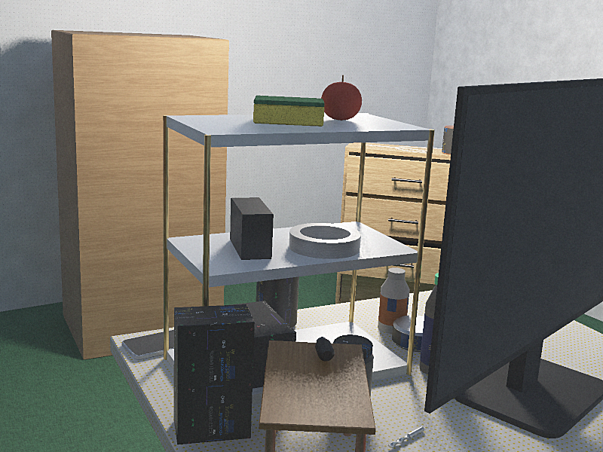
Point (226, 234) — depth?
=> 1.15m
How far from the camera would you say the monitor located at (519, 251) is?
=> 0.96m
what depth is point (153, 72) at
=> 2.76m
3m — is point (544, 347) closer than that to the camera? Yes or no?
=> yes
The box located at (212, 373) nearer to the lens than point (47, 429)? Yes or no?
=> yes
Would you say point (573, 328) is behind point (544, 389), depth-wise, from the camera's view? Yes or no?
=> yes
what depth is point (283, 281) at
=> 1.26m
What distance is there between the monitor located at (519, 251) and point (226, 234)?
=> 0.45m
